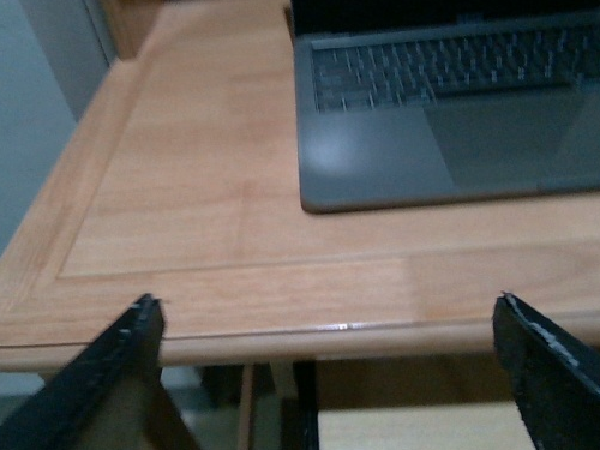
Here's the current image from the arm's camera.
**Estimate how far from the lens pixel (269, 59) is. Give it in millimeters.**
Pixel (269, 59) sits about 419 mm away.

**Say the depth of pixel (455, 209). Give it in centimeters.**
I'd estimate 26.7 cm.

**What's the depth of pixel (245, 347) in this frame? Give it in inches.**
8.8 in or so.

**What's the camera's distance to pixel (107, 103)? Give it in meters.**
0.392 m.

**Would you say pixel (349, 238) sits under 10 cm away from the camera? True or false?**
false

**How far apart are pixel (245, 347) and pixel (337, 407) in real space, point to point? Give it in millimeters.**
Roughly 86 mm in a straight line.

